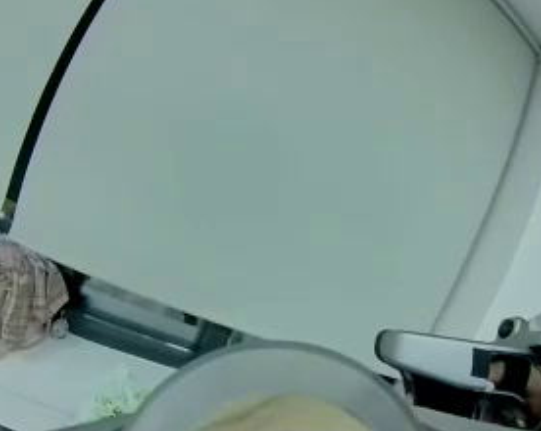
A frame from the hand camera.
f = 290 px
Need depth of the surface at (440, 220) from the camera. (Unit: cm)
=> 120.0 cm.
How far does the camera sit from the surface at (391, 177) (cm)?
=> 112.2 cm.
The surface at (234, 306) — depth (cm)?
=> 102.2 cm.
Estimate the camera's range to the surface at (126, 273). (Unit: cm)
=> 93.1 cm.
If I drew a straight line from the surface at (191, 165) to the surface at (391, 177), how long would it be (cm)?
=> 74.2 cm.
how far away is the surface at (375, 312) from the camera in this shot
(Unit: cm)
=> 116.1 cm.
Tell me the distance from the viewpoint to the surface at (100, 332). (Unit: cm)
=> 101.7 cm.
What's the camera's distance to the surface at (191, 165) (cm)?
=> 95.5 cm.
